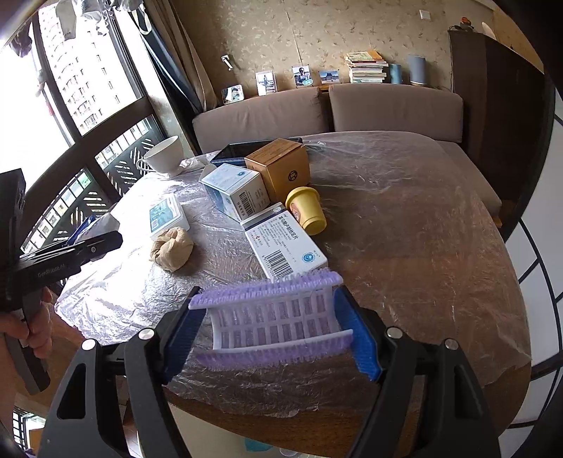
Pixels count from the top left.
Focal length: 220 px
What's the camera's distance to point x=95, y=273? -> The depth is 0.276 metres.
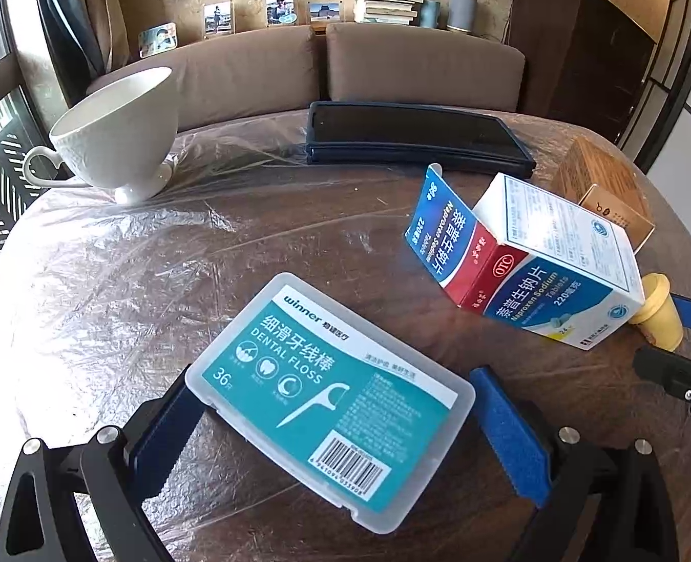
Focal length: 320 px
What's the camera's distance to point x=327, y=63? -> The depth is 1.034 metres.
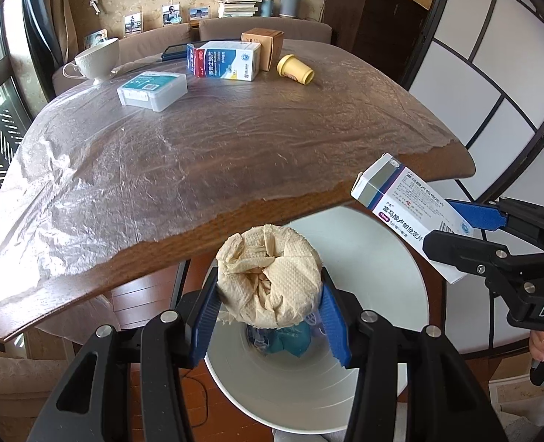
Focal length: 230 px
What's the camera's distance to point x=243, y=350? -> The depth is 0.325 metres.
